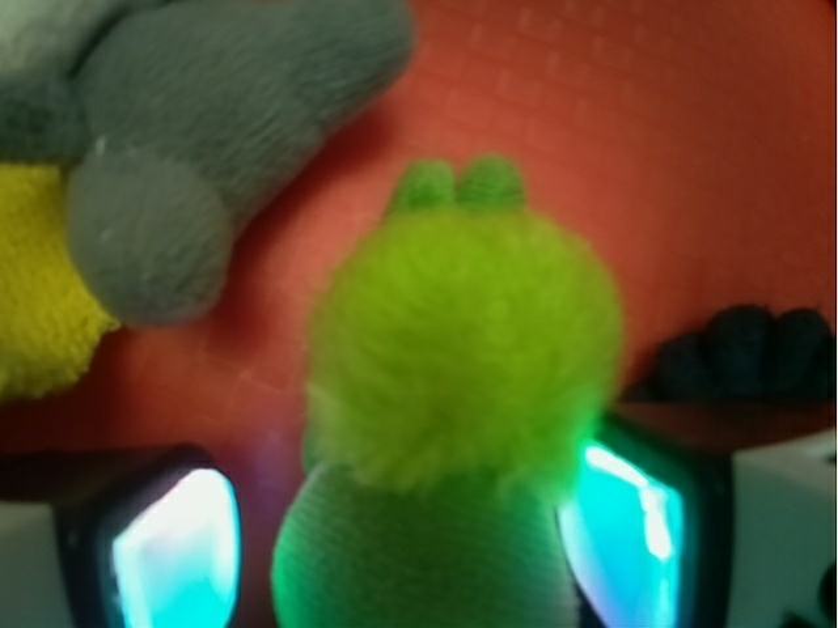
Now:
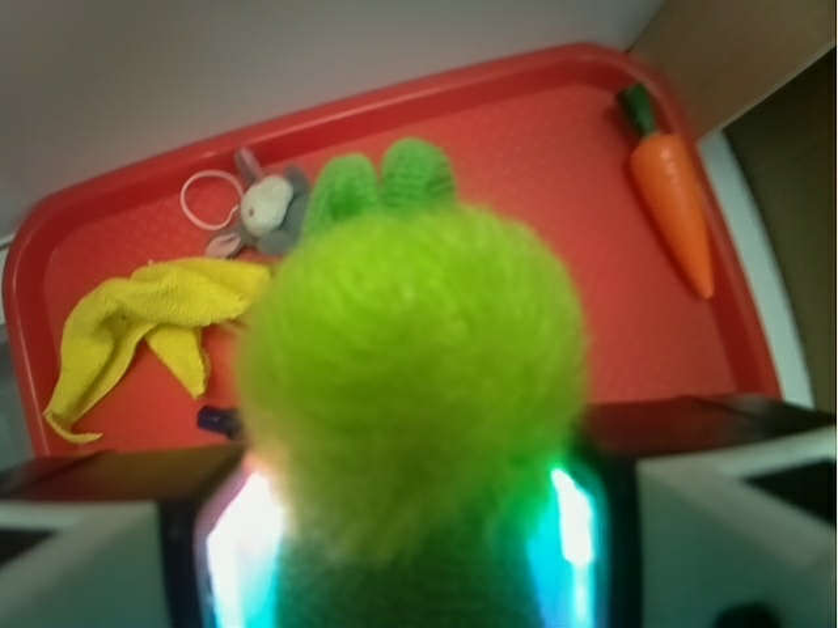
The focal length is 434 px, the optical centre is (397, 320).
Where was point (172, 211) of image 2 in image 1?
out of view
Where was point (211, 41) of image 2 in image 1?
out of view
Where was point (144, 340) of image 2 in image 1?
out of view
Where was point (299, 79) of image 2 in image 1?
out of view
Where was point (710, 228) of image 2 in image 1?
out of view
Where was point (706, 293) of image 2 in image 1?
out of view
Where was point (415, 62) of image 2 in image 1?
out of view
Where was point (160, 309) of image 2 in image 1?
out of view
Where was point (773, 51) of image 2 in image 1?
out of view
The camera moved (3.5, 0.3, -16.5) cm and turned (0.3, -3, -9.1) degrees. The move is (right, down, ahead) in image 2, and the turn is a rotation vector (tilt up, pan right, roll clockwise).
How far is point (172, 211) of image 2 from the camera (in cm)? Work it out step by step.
Match in image 1: out of view, so can't triangulate
Depth ≈ 25.2 cm
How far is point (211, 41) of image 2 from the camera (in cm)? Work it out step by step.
Match in image 1: out of view, so can't triangulate
Depth ≈ 19.0 cm
